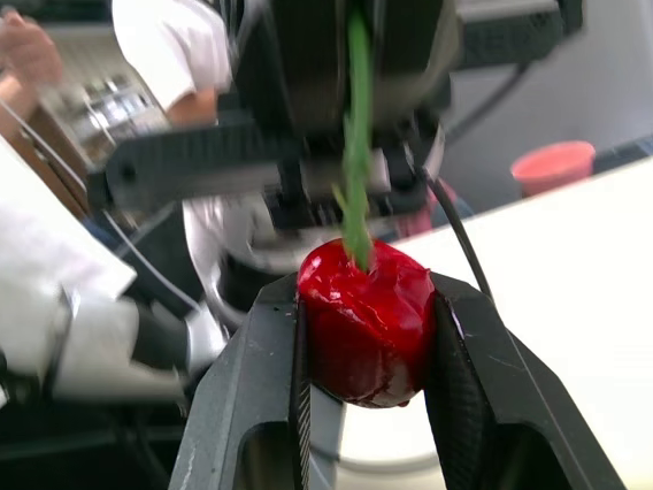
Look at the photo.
1. At what distance from the camera does point (7, 334) appear? (Unit: centimeters)
~23.7 centimeters
2. Q: distance between point (298, 282) and point (452, 376)? (Unit: centimeters)
~3.0 centimeters
3. What's the straight distance from point (7, 334) over to point (194, 137)? (Unit: centimeters)
~20.5 centimeters
4. In this picture, how far from the camera is point (194, 137)? (Unit: centimeters)
~10.6 centimeters
